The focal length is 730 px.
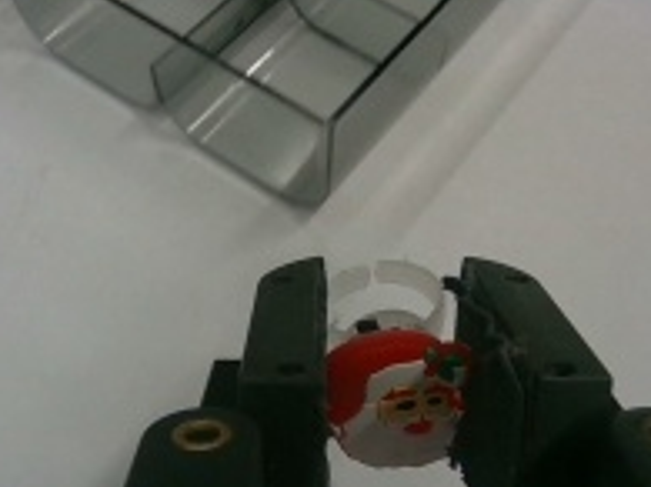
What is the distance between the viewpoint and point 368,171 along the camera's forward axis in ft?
0.738

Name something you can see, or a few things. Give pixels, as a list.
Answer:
- small ring (395, 398)

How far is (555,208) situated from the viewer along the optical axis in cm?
22.1

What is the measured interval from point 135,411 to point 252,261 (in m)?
0.053

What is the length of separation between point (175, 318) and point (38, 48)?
0.112 meters

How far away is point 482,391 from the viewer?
8.4cm

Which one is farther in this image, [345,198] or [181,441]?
[345,198]

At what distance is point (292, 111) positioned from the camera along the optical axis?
0.585 ft

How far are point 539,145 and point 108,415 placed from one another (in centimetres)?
15.3

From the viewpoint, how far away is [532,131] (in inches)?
9.25

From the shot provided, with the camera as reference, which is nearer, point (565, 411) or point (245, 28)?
point (565, 411)

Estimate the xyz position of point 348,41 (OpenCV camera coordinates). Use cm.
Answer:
(0.8, -6.7, 24.9)

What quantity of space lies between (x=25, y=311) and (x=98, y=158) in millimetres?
54

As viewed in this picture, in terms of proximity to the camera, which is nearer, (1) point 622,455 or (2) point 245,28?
(1) point 622,455

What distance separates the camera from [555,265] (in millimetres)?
211

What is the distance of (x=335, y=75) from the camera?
24.2 centimetres

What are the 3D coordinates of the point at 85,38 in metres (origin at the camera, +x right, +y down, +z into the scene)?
(-0.072, -0.061, 0.220)

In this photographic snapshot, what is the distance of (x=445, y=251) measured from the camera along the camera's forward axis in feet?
0.695
